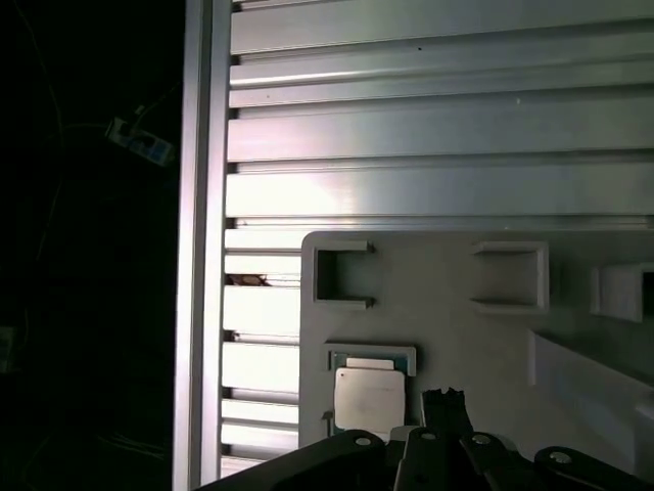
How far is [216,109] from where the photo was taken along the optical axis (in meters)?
0.283

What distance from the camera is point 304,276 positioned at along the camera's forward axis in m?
0.259

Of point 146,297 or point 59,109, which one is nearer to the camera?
point 146,297

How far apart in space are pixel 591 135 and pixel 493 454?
0.213 m

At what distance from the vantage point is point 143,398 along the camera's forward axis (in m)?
1.215

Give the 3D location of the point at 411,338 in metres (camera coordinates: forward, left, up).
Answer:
(0.245, -0.052, -0.051)

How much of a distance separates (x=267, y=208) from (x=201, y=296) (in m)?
0.075

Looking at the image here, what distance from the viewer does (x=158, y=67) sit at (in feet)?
4.053

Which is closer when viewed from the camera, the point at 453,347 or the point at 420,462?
the point at 420,462

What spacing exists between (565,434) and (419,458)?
18.0cm

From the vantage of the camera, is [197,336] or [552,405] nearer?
[552,405]

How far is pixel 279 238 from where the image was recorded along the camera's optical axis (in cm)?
27.2

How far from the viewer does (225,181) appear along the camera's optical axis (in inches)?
11.04

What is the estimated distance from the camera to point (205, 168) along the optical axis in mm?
284

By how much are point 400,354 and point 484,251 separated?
3.00 inches

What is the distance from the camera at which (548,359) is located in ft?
0.676

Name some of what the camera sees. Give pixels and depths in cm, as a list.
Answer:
- tray [440, 307]: 24.2 cm
- cpu [371, 396]: 23.5 cm

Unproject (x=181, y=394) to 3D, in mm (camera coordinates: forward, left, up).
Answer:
(273, 98, -96)
